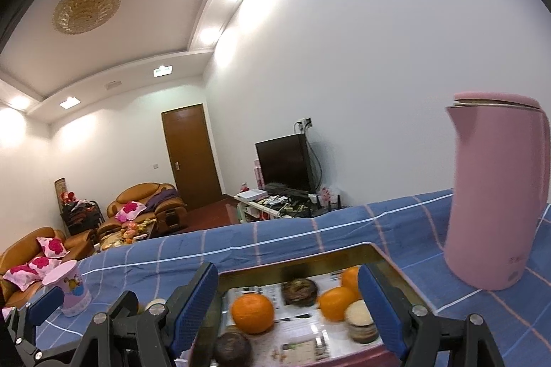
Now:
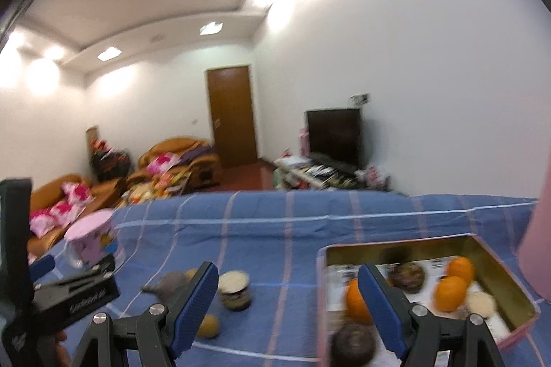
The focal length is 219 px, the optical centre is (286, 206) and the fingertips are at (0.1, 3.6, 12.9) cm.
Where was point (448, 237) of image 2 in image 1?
[339, 249]
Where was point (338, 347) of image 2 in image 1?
[217, 351]
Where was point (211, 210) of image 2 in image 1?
[149, 253]
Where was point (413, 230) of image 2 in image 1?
[310, 248]
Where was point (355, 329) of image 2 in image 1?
[232, 336]
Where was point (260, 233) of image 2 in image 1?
[182, 268]
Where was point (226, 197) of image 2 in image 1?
[160, 240]
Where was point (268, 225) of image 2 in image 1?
[188, 260]
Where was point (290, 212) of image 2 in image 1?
[203, 248]
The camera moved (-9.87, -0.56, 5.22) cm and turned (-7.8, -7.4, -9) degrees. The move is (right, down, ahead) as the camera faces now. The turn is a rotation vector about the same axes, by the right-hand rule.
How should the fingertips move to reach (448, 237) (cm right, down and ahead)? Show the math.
Match in image 1: (339, 249)
Lens distortion: too large to triangulate
Depth by eye ≈ 20.6 cm
Right of the camera ≈ 19.2 cm
Down from the camera ≈ 3.6 cm
From the fingertips = (right, down, depth) - fingertips = (19.2, 3.6, 20.6) - (0.1, 3.6, 12.9) = (19.1, 0.0, 7.7) cm
Between the fingers? no
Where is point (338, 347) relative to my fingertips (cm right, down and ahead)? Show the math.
Match in image 1: (217, 351)
Lens distortion: too large to triangulate
Depth by eye ≈ 13.6 cm
Right of the camera ≈ 3.8 cm
Down from the camera ≈ 10.5 cm
From the fingertips = (right, down, depth) - fingertips = (3.8, 10.5, 13.6) - (0.1, 3.6, 12.9) = (3.7, 6.9, 0.7) cm
Between the fingers? no
